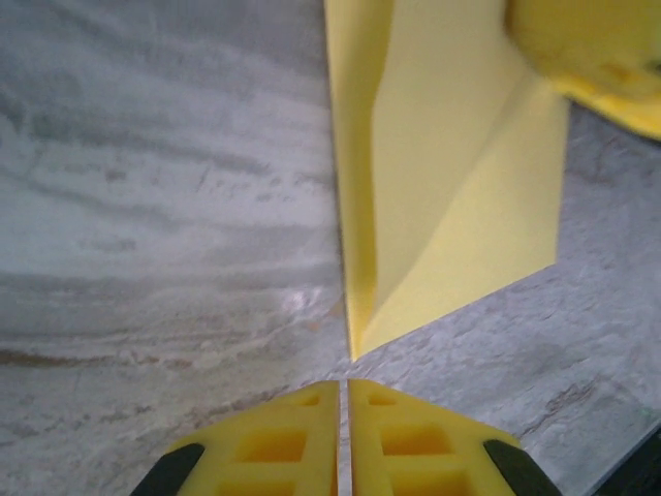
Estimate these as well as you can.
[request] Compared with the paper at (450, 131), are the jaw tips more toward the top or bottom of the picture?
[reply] bottom
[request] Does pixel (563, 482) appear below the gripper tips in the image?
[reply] yes
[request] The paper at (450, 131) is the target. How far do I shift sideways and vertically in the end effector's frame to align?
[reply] right 3.0 centimetres, up 5.3 centimetres
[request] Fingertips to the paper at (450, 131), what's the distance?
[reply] approximately 7.6 centimetres
